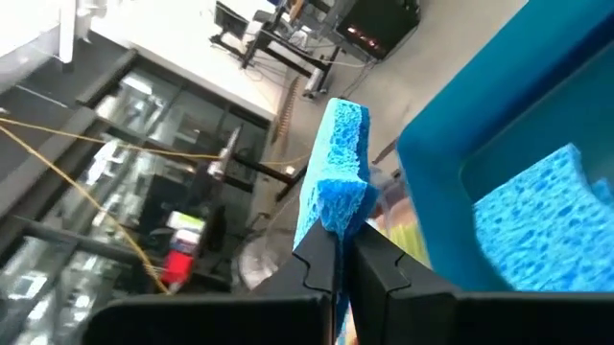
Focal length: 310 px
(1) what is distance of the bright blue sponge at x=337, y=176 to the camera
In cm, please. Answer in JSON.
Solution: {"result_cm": 9.2}
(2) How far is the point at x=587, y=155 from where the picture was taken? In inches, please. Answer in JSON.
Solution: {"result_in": 7.5}
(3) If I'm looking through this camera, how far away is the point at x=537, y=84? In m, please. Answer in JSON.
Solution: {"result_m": 0.227}
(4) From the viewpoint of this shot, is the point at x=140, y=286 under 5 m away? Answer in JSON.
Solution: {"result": true}
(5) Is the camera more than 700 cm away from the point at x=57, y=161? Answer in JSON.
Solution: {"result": false}
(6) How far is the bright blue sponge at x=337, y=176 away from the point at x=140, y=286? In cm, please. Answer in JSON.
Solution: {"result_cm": 359.8}
